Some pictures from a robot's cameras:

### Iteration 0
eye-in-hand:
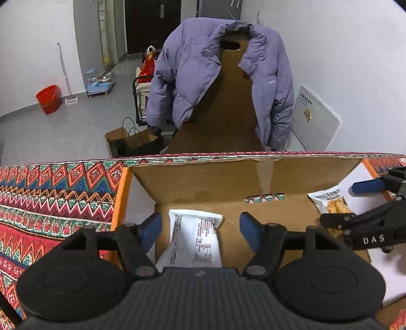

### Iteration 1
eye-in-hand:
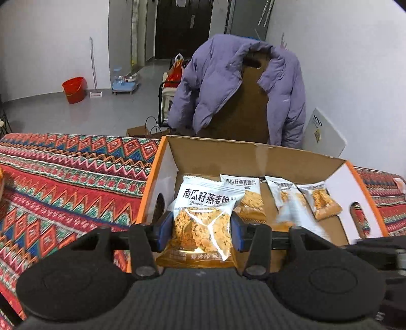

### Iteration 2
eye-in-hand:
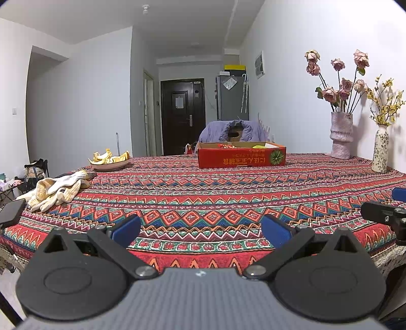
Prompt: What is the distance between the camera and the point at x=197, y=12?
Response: 2.193 m

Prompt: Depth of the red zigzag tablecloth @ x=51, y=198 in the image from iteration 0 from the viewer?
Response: 0.208 m

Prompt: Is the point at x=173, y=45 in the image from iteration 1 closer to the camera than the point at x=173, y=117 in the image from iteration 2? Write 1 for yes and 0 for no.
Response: 1

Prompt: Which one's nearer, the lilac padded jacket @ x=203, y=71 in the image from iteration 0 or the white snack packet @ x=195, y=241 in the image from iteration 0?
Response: The white snack packet

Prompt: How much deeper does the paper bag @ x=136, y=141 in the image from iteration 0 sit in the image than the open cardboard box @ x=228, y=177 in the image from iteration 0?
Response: 0.768 m

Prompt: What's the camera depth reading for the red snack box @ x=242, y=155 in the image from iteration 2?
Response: 0.654 m

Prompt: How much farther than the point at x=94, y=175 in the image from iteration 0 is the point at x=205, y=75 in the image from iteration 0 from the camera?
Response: 0.472 m

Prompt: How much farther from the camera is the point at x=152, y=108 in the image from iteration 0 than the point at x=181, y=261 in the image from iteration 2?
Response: 0.734 m

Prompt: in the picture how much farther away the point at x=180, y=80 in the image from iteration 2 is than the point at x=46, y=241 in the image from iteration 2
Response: 4.642 m

